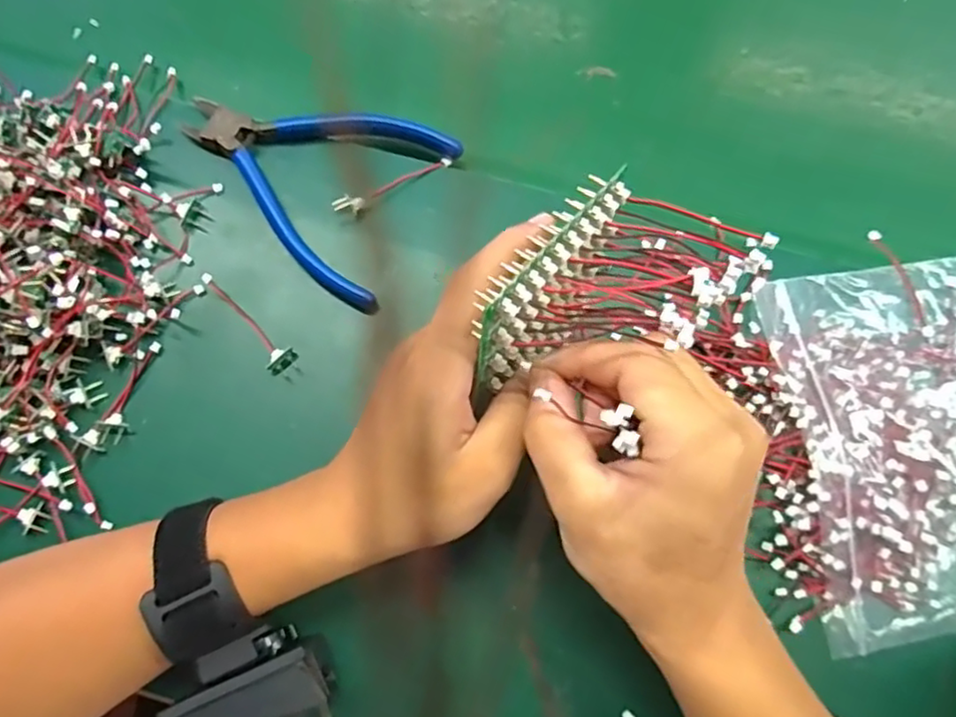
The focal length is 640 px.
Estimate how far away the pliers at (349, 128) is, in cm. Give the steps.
Edges: (184, 131), (461, 154)
Actual size across the view ≈ 14.5 cm
Apparent size = √((461 - 184)² + (154 - 131)²) = 278 px
Depth = focal length · actual size / apparent size = 640 · 14.5 / 278 = 33.4 cm
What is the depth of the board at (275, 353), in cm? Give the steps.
Edges: (201, 279), (289, 367)
Actual size across the view ≈ 6.3 cm
Apparent size = √((289 - 201)² + (367 - 279)²) = 124 px
Depth = focal length · actual size / apparent size = 640 · 6.3 / 124 = 32.5 cm
